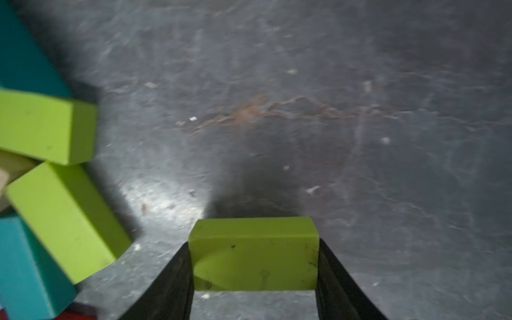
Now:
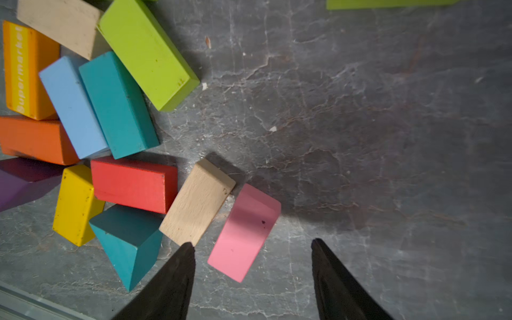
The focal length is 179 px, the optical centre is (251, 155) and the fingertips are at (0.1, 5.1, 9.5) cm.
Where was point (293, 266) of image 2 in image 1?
out of view
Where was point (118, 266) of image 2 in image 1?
out of view
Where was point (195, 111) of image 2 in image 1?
[124, 267]
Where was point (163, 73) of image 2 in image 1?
[84, 251]
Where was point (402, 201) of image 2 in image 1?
out of view
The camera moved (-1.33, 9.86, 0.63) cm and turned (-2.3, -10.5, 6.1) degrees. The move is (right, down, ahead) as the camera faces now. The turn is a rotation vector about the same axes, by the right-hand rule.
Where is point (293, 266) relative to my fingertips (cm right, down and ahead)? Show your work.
Match in image 1: out of view, so can't triangulate
Depth by eye ≈ 13.4 cm
Right of the camera ≈ 3.1 cm
Down from the camera ≈ 7.8 cm
Offset = (right, down, depth) - fingertips = (3.1, 7.8, 13.4) - (0.1, 5.1, 9.5) = (3.0, 2.7, 3.9) cm
If I closed now, would that point be between the fingertips? no
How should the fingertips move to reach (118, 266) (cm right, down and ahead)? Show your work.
Match in image 1: out of view, so can't triangulate
Depth by eye ≈ 12.7 cm
Right of the camera ≈ -9.4 cm
Down from the camera ≈ 7.4 cm
Offset = (right, down, depth) - fingertips = (-9.4, 7.4, 12.7) - (0.1, 5.1, 9.5) = (-9.5, 2.3, 3.2) cm
If I closed now, would that point be between the fingertips? no
